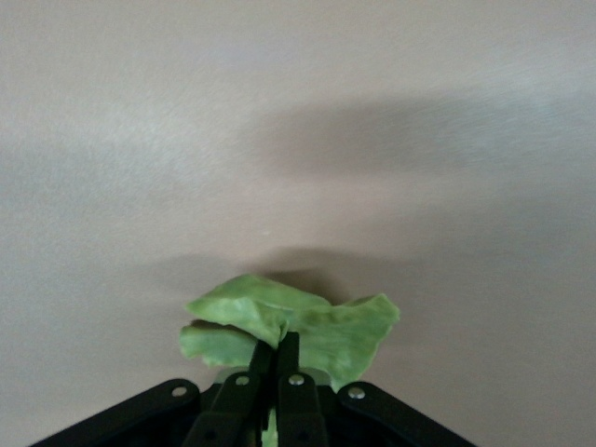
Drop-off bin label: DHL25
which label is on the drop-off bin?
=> DHL25
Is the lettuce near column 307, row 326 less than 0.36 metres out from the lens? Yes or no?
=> yes
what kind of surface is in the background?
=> a plain, smooth, greyish surface with a slight sheen
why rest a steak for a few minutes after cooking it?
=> Resting helps it keep more of its juices when you cut it.
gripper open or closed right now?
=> It's closed, pinching a green leaf.
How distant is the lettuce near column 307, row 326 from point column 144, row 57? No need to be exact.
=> 0.13 metres
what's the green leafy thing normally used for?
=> eating, e.g. in salads
